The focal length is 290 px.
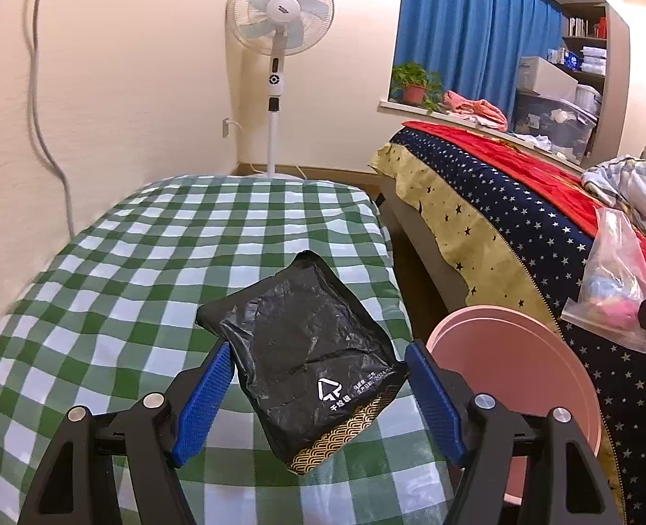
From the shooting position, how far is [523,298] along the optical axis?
1.200 ft

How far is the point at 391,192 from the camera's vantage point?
1.05m

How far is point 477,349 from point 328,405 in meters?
0.32

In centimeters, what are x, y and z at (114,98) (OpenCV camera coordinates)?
(-38.4, -30.6, 37.0)

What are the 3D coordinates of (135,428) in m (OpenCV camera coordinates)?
(-0.049, 0.043, 0.055)

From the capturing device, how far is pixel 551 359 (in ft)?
0.92

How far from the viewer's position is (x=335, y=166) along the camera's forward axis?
1.57m

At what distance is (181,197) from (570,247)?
62.9 cm

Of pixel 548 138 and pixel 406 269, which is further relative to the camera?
pixel 548 138

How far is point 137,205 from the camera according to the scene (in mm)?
442

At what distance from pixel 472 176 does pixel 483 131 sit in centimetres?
127.0

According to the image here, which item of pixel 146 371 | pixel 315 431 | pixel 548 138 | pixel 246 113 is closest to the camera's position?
pixel 315 431

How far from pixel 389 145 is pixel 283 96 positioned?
25.56 inches

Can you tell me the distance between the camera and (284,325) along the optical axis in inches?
4.77

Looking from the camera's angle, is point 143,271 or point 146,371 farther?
point 143,271

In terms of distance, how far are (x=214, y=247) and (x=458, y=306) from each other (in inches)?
18.64

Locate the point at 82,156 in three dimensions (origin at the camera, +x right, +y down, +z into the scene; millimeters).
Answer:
(-387, -174, 326)

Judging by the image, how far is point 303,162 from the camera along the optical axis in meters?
1.54

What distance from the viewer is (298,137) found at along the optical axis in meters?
1.45

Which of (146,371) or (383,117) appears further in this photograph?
(383,117)

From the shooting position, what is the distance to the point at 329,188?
1.757 feet

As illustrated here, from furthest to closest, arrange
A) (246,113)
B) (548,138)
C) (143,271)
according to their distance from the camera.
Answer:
(548,138)
(246,113)
(143,271)

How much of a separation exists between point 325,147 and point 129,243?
1.34 meters
